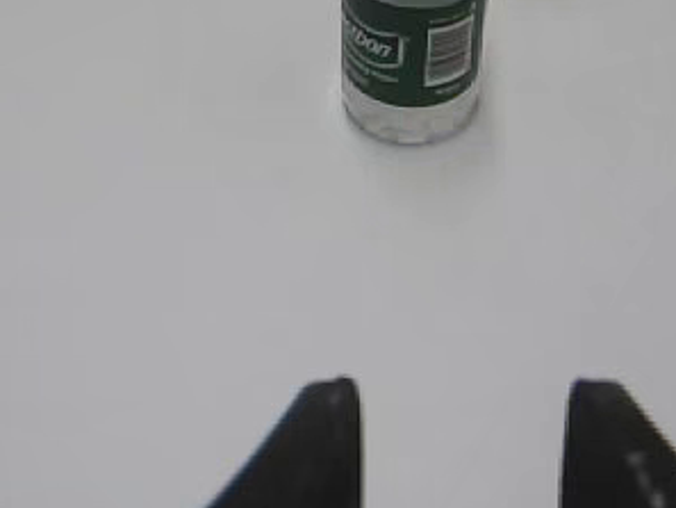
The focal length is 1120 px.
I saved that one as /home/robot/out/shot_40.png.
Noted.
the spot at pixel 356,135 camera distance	47.1 cm
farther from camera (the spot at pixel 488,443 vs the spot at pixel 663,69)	the spot at pixel 663,69
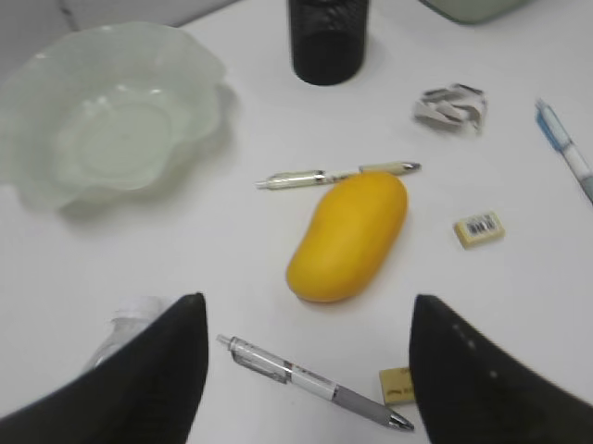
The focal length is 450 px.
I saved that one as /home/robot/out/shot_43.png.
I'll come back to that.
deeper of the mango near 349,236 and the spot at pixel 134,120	the spot at pixel 134,120
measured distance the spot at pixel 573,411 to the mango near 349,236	25.5 cm
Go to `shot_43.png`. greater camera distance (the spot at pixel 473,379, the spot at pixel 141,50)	the spot at pixel 141,50
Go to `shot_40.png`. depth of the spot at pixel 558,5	52.1 cm
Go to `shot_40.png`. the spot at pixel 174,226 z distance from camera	44.2 cm
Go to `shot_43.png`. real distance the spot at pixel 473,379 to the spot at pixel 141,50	47.3 cm
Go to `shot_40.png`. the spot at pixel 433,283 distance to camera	42.4 cm
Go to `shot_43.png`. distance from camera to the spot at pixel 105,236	40.0 cm
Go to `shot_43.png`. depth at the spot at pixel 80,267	38.5 cm
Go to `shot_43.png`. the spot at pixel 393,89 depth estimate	46.7 cm
